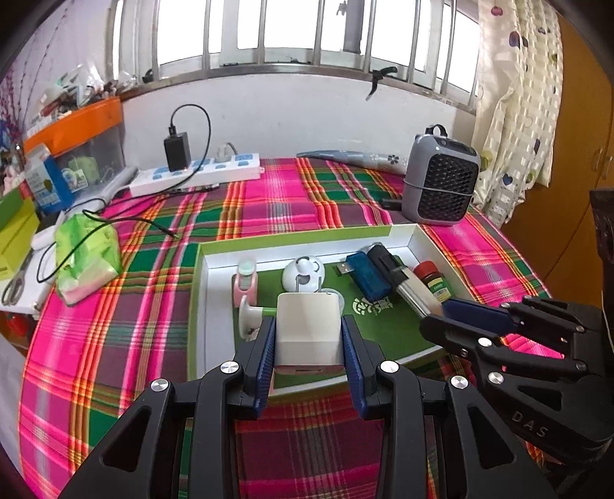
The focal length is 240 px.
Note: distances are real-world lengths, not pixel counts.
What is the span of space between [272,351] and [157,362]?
128 mm

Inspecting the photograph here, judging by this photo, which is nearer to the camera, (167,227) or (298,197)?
(167,227)

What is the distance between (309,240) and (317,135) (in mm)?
463

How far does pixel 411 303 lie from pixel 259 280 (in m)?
0.14

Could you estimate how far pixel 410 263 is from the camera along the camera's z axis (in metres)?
0.26

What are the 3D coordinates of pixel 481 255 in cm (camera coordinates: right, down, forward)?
(26.0, -0.9, 28.1)

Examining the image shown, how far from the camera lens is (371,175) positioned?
43.9cm

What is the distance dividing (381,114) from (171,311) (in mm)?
668

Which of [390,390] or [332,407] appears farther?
[332,407]

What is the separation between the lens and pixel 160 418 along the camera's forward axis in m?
0.05

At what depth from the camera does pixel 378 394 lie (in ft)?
0.23

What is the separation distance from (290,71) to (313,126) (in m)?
0.17

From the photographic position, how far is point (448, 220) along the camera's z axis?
0.998 ft

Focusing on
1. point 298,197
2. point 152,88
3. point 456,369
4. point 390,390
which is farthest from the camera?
point 152,88

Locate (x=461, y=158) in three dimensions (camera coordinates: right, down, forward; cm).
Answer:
(20.6, -13.6, 24.2)

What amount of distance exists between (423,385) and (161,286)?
236 millimetres

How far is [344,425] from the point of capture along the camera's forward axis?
135 mm

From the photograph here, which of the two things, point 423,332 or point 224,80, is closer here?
point 423,332

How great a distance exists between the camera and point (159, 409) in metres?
0.05

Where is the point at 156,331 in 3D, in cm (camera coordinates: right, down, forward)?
(-13.4, 6.3, 17.4)

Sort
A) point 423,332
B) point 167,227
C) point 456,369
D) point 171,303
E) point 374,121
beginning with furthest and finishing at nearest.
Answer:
point 374,121 → point 167,227 → point 171,303 → point 456,369 → point 423,332

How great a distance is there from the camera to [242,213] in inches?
11.87

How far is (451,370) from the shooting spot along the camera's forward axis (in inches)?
6.40
